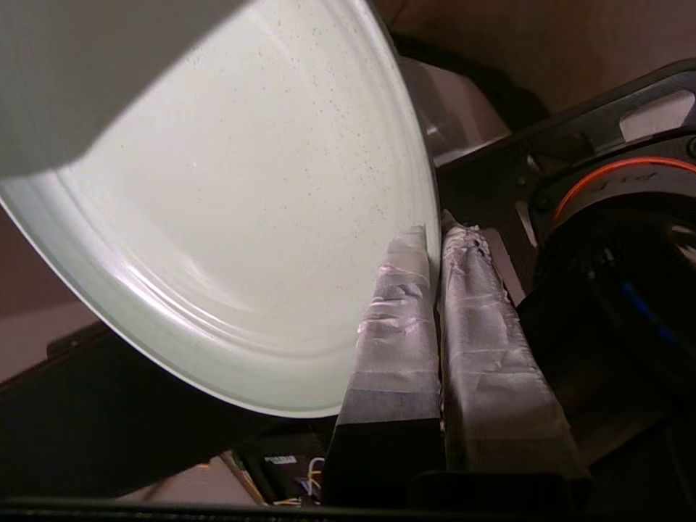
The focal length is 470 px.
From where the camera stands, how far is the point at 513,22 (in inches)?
24.25

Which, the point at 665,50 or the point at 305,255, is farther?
the point at 665,50

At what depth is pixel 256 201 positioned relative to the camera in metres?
0.187

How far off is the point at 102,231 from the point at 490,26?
1.987 feet

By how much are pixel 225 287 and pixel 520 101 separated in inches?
23.40

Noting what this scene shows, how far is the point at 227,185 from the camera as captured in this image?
0.191m

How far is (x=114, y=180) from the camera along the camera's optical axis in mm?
210

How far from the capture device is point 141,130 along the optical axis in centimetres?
19.5

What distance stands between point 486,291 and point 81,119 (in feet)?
0.581

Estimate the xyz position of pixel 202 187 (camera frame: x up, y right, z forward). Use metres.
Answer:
(0.030, -0.059, 0.198)

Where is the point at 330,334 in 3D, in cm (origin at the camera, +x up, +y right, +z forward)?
(-3.0, -0.7, 19.3)

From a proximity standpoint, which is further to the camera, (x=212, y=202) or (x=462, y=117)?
(x=462, y=117)

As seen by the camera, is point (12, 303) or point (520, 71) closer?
point (520, 71)

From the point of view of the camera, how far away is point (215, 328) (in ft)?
0.725

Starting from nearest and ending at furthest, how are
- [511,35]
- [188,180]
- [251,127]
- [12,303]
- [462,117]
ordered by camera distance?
[251,127]
[188,180]
[462,117]
[511,35]
[12,303]

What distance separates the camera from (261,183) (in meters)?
0.181

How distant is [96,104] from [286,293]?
105 millimetres

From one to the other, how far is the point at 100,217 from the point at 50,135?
0.125 ft

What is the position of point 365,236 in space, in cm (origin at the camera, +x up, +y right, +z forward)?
(0.8, 0.7, 16.2)

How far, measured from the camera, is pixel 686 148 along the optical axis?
235mm

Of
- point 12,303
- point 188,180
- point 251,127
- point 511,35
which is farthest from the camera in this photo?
point 12,303

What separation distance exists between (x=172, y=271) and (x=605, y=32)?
616mm

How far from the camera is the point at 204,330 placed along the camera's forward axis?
0.223 meters
